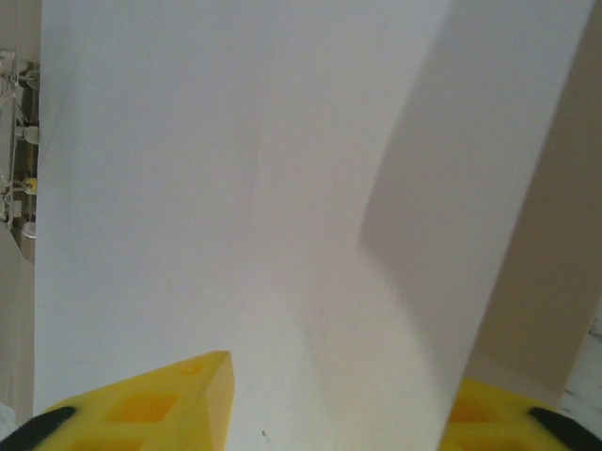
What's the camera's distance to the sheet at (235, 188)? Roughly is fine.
approximately 13 cm

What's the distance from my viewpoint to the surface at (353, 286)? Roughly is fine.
approximately 11 cm

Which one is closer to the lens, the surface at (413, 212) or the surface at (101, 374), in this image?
the surface at (413, 212)

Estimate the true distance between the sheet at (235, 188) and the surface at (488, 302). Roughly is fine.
approximately 9 cm

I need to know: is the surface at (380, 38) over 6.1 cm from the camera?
yes

